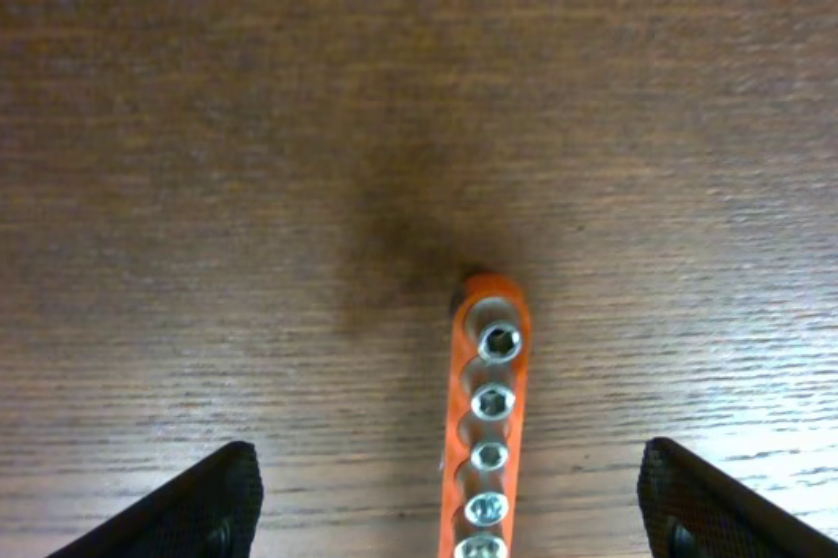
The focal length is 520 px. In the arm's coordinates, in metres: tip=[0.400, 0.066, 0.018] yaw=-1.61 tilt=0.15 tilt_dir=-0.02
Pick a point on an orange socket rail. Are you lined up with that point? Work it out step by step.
Orange socket rail: pixel (489, 362)
Spot straight below the gripper: (449, 424)
Error right in the picture ≈ 0.007 m
Error up in the picture ≈ 0.016 m
Picture right, in the arm's axes = (cos(yaw), sin(yaw)) = (cos(-1.61), sin(-1.61)) = (-0.039, -0.999)
Picture up, in the arm's axes = (-sin(yaw), cos(yaw)) = (0.999, -0.039)
Move = error right × picture right + error up × picture up = 0.007 × (-0.039, -0.999) + 0.016 × (0.999, -0.039) = (0.016, -0.008) m
New position = tip + move = (0.400, 0.066) + (0.016, -0.008) = (0.416, 0.058) m
Length of the move = √(0.016² + (-0.008)²) = 0.018 m
Lined up (within 0.02 m)? 0.018 < 0.02, so yes
